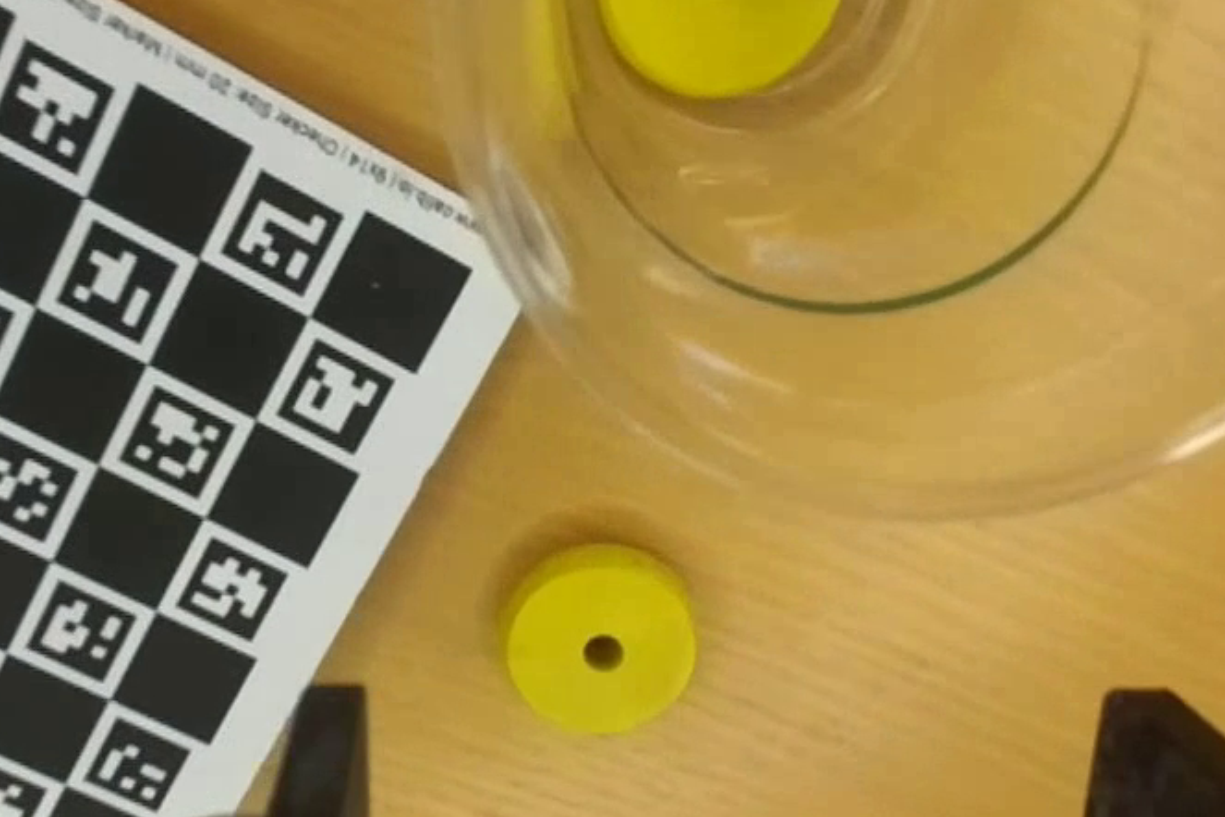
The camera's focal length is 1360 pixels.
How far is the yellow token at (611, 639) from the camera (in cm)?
25.3
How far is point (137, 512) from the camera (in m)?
0.235
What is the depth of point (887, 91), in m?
0.218
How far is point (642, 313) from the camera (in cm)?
23.3
